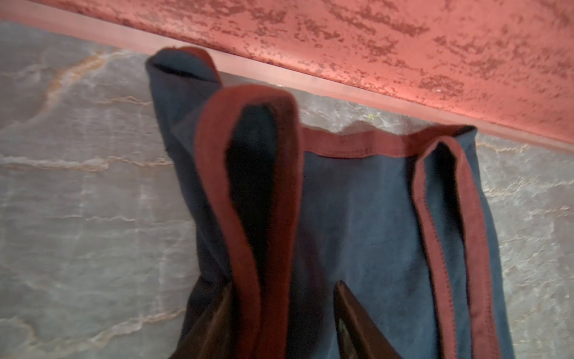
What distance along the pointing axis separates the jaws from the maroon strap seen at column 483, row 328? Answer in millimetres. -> Around 17 mm.
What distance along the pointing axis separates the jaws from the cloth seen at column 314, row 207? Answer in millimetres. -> Around 40 mm.
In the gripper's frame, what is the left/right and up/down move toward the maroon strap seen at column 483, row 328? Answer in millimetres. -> Right: 136 mm, then down: 61 mm.
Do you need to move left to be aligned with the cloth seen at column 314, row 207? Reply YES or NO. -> NO.
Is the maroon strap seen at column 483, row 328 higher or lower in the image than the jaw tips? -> Lower.
